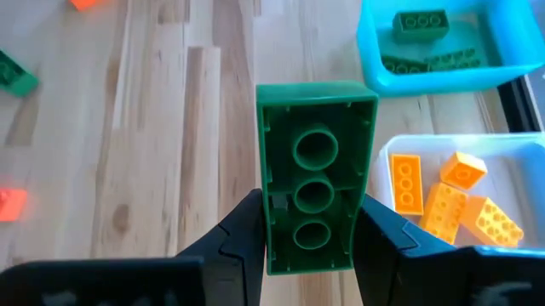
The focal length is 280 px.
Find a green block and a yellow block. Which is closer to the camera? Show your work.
Green block: at (315, 115), depth ~ 8.0 cm
Yellow block: at (462, 172), depth ~ 30.2 cm
Comparison: 8.0 < 30.2
Closer: green block
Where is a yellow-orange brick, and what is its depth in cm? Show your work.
Location: (485, 219)
Endpoints: (478, 238), (502, 211)
Size in the image = sqrt((502 - 478)**2 + (238 - 211)**2) = 36 px
True size ~ 3.8 cm
Distance = focal length * true size / size in the image = 280 * 3.8 / 36 = 29.6 cm
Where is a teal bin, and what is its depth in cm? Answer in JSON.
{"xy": [490, 28], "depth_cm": 36.7}
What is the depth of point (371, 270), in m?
0.075
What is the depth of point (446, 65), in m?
0.349
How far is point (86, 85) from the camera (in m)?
0.351
